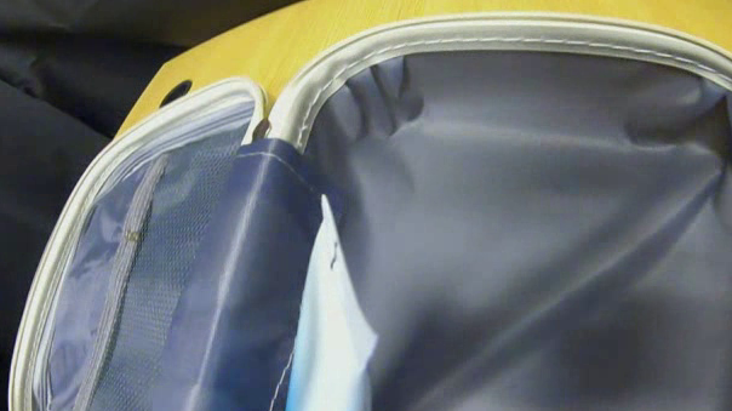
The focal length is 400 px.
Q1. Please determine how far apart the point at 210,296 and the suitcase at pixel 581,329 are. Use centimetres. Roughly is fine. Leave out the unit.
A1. 13

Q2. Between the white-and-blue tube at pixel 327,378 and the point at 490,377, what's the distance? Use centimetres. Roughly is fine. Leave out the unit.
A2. 7

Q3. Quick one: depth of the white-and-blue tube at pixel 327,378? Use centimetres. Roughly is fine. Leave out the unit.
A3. 9

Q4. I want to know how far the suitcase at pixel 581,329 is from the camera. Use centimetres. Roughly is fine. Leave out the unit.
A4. 12

